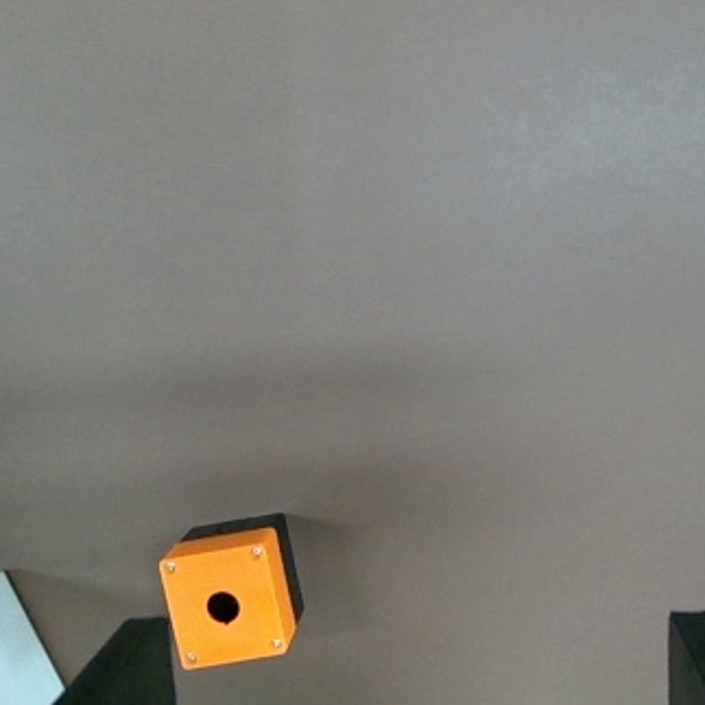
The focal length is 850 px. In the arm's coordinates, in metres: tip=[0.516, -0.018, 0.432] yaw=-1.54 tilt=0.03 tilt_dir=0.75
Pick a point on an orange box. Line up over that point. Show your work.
Orange box: pixel (232, 588)
Where the gripper would land: (468, 347)
Gap right in the picture: about -0.156 m
Gap up in the picture: about -0.150 m
Picture right, in the arm's axes = (cos(yaw), sin(yaw)) = (cos(-1.54), sin(-1.54)) = (0.031, -1.000)
Picture up, in the arm's axes = (-sin(yaw), cos(yaw)) = (1.000, 0.031)
Move = gap right * picture right + gap up * picture up = -0.156 * (0.031, -1.000) + (-0.150) * (1.000, 0.031) = (-0.155, 0.151) m
New position = tip + move = (0.516, -0.018) + (-0.155, 0.151) = (0.361, 0.133) m
Length of the move = sqrt((-0.155)^2 + 0.151^2) = 0.216 m
Already lined up (within 0.02 m)? 0.216 >= 0.02, so no
